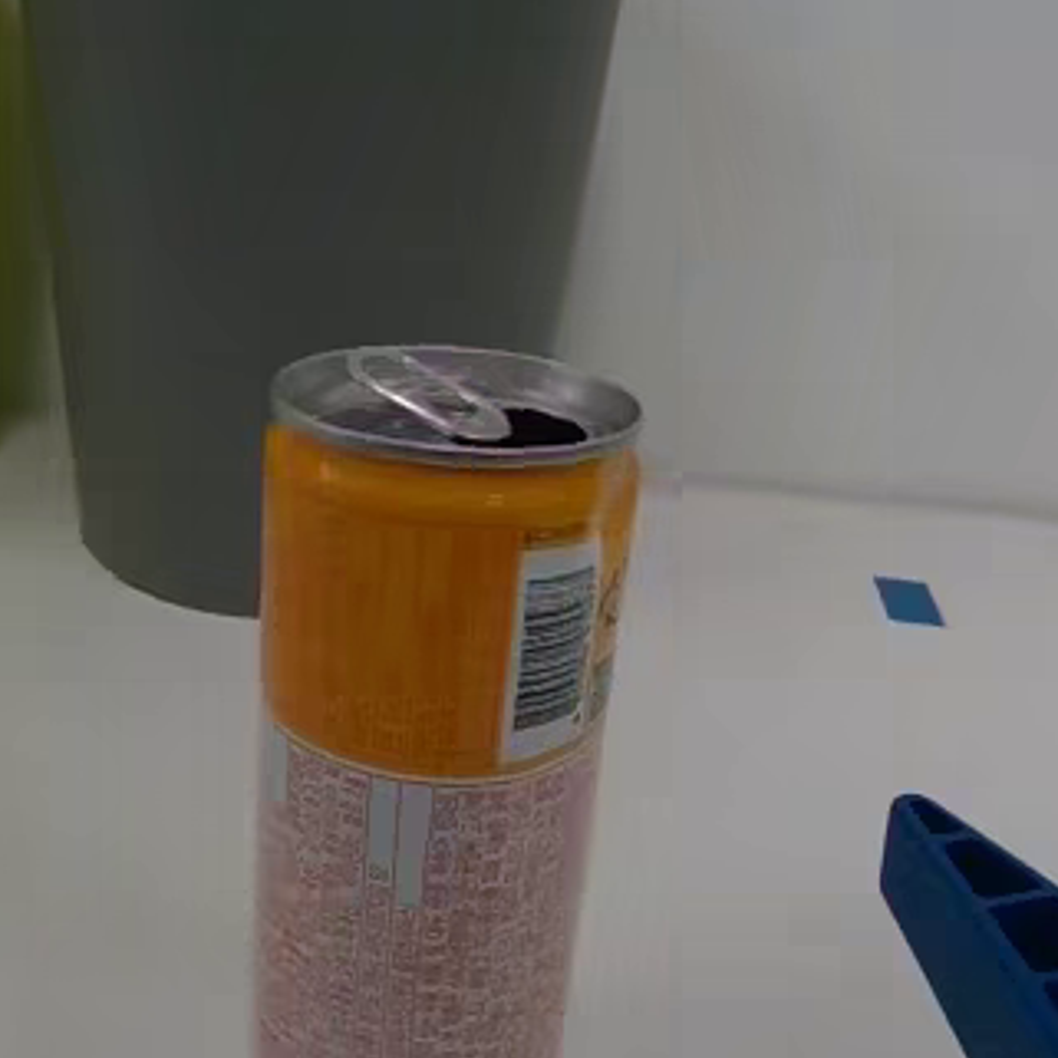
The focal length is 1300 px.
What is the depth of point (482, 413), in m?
0.18
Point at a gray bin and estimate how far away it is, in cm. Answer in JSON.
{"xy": [252, 93], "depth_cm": 34.3}
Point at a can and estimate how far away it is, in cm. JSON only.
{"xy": [443, 585], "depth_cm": 16.1}
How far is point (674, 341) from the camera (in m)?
0.55
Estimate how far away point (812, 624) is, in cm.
43.4
